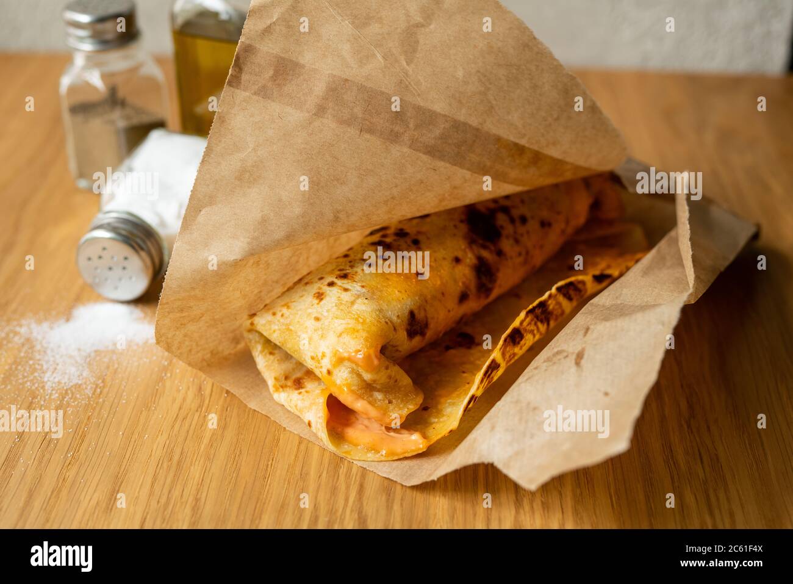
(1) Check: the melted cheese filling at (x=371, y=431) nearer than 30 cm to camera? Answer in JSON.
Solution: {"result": false}
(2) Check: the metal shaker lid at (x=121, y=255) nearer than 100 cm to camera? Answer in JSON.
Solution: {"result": true}
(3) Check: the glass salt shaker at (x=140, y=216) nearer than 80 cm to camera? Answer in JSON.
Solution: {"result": true}
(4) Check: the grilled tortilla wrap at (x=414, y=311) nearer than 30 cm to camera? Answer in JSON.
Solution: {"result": false}
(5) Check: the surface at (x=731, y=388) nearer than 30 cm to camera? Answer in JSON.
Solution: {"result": false}
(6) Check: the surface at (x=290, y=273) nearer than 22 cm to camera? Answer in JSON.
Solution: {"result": false}
